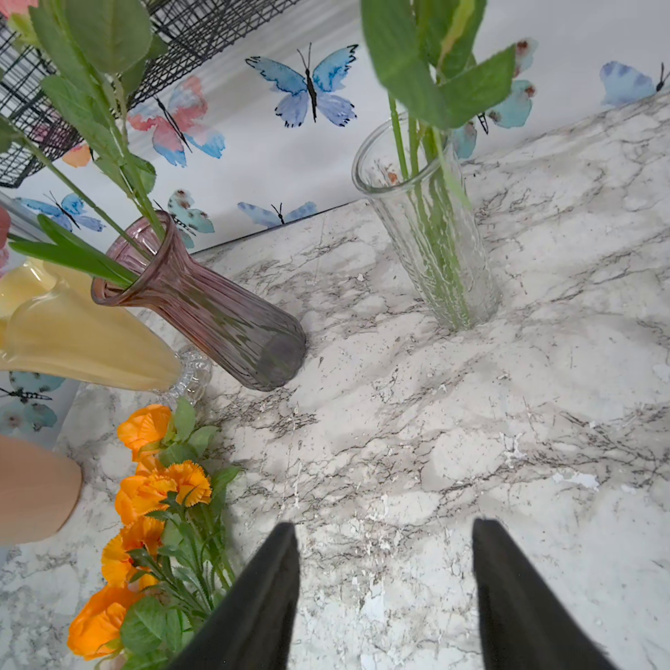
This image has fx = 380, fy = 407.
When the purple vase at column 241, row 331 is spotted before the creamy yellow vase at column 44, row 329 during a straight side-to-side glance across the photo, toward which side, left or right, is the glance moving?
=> Left
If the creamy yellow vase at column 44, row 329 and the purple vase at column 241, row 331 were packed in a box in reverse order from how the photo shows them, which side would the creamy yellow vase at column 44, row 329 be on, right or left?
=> Right
